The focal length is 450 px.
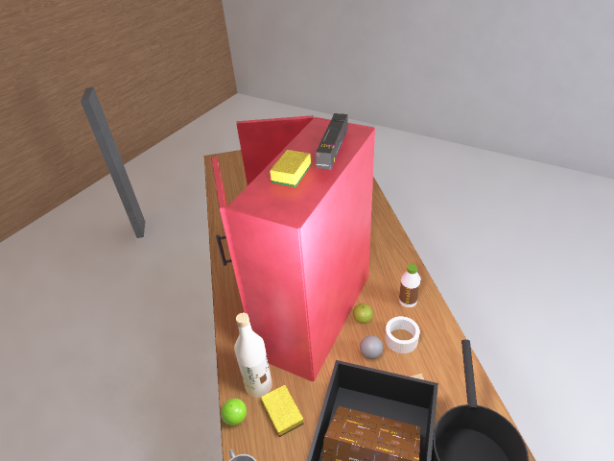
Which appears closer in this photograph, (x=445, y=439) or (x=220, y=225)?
(x=445, y=439)

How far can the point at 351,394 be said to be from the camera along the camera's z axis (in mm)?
1231

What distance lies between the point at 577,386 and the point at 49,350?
99.84 inches

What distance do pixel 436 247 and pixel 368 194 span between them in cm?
155.8

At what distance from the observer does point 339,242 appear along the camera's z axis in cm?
115.1

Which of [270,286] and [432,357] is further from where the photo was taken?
[432,357]

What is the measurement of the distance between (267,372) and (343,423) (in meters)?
0.246

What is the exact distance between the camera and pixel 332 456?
3.298 feet

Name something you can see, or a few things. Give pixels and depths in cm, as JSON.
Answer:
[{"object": "sponge", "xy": [291, 168], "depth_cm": 100.1}, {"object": "bottle", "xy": [252, 359], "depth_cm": 112.6}]

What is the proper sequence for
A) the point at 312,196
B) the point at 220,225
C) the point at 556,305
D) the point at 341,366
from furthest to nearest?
the point at 556,305, the point at 220,225, the point at 341,366, the point at 312,196

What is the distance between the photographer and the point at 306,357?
3.934ft

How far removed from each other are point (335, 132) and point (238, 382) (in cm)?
74.3

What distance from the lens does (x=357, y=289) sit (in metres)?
1.455

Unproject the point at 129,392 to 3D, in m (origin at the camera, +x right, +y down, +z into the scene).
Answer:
(-0.830, 0.754, 2.107)

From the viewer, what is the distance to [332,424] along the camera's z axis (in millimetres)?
1065

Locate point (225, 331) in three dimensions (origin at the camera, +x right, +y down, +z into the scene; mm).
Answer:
(-254, 318, 1417)

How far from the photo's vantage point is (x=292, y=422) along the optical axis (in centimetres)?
115.6

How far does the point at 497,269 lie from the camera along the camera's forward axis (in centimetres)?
254.9
